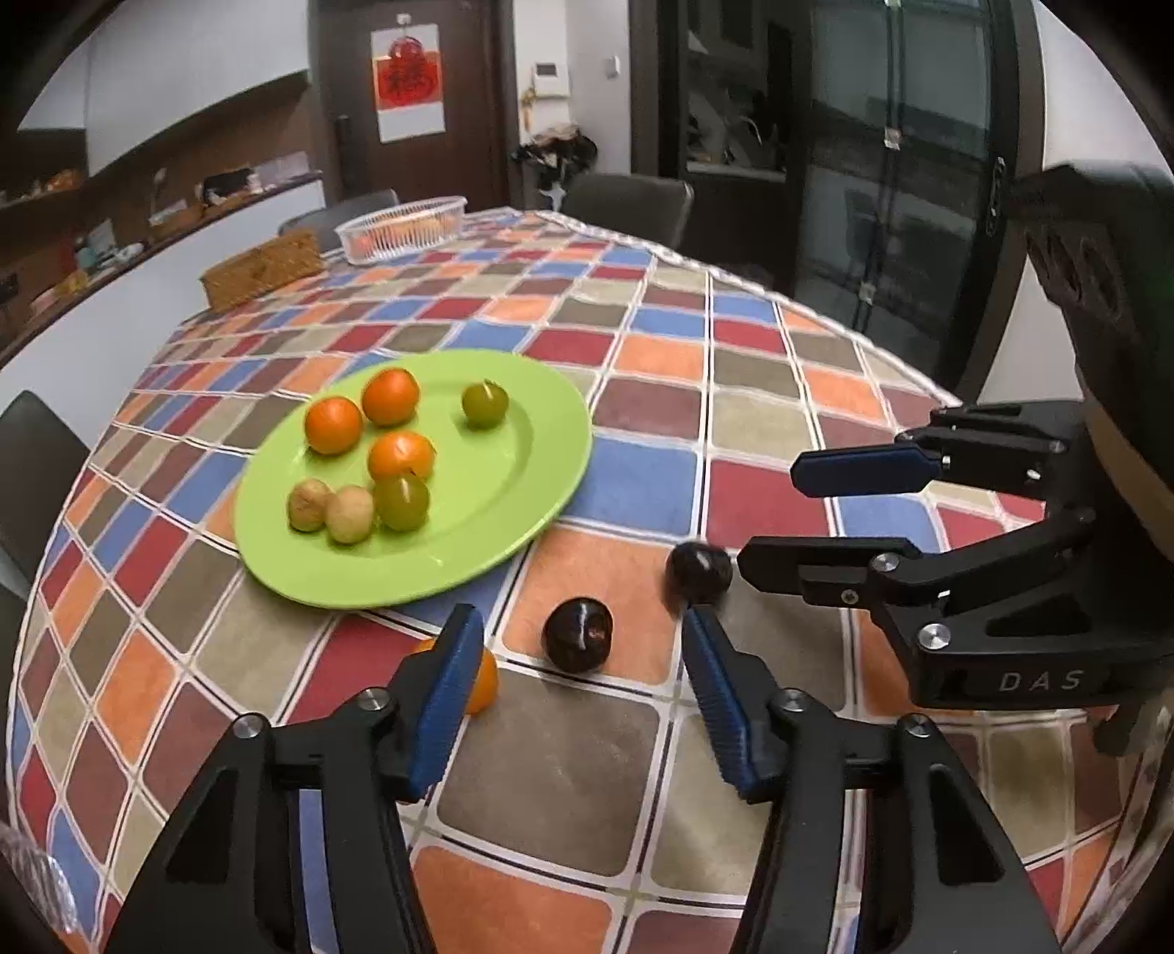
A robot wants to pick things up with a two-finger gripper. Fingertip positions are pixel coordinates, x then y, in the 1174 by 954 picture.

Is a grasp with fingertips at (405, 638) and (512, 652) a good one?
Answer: No

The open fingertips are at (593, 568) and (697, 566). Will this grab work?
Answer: No

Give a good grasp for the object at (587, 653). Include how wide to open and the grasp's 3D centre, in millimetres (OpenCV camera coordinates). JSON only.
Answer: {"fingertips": [[514, 649], [641, 639]], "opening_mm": 50, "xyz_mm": [-2, 57, 170]}

